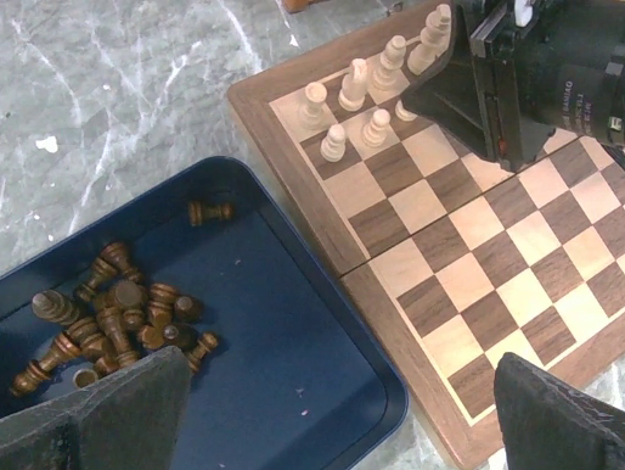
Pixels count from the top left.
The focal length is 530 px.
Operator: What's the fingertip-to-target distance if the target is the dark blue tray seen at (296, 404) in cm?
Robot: ~19.1 centimeters
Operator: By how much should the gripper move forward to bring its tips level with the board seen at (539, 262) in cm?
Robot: ~16.4 centimeters
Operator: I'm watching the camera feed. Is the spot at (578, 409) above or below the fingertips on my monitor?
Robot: below
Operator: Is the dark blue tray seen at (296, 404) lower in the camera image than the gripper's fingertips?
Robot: yes
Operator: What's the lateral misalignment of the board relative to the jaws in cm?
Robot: 12.6 centimeters right
